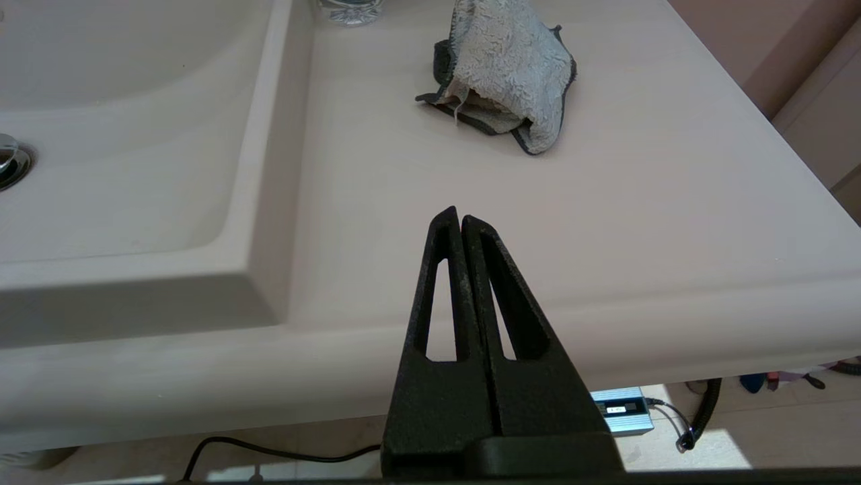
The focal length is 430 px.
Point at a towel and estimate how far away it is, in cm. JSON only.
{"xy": [504, 74], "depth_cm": 28.5}
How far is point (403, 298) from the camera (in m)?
0.248
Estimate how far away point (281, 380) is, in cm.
22.7
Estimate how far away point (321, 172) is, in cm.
30.3
